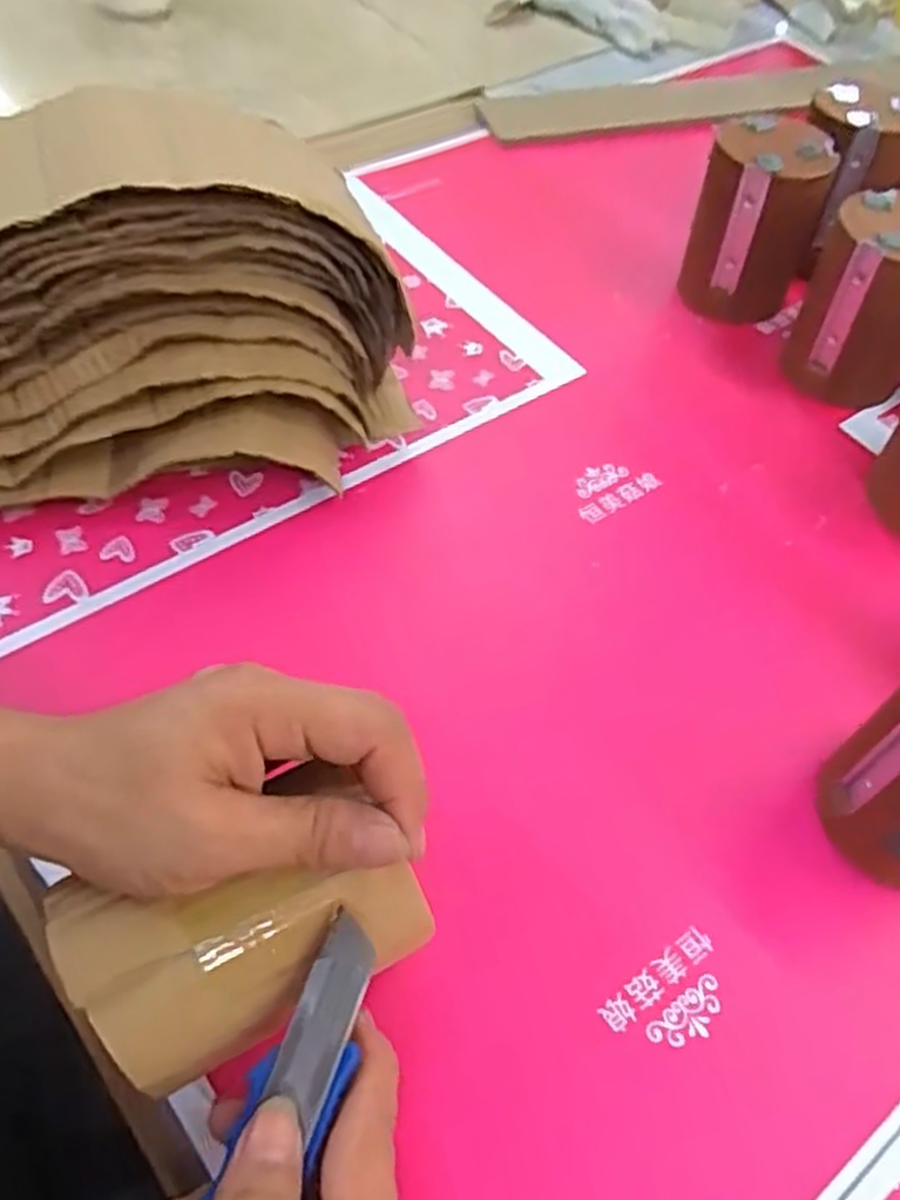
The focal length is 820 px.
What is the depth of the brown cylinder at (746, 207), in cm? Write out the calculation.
Edge pixels: (786, 115), (728, 323)
Physical size ≈ 14.4 cm
Size in pixels = sqrt((786 - 728)^2 + (323 - 115)^2) = 216 px
Depth = focal length * physical size / size in pixels = 820 * 14.4 / 216 = 54.7 cm
